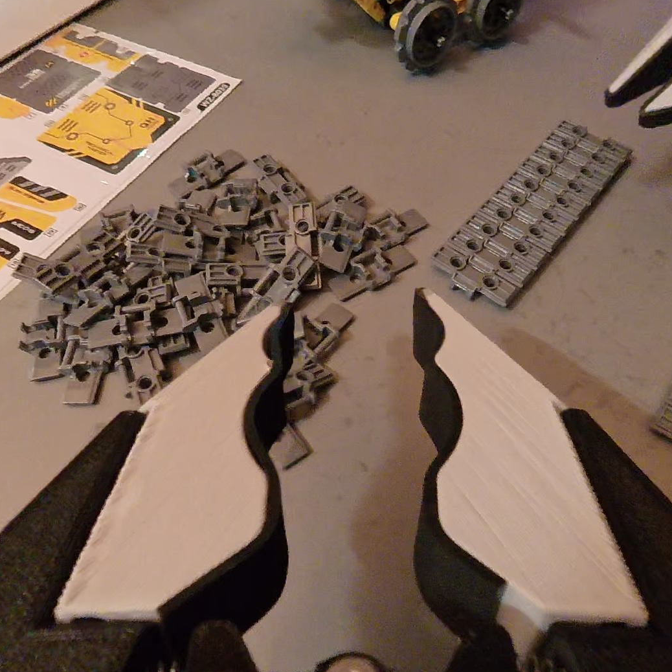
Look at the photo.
Between the spot at pixel 35,489 and the spot at pixel 138,159, the one lying at greater depth is the spot at pixel 138,159.
The spot at pixel 73,45 is more remote from the camera than the spot at pixel 509,509 by 254 mm.
A straight line from the spot at pixel 73,45 to the spot at pixel 509,509 would be 368 mm long.
Comparing the spot at pixel 147,56 with the spot at pixel 596,483, the nearer to the camera is the spot at pixel 596,483.
The spot at pixel 173,450 sits 86 mm from the camera.
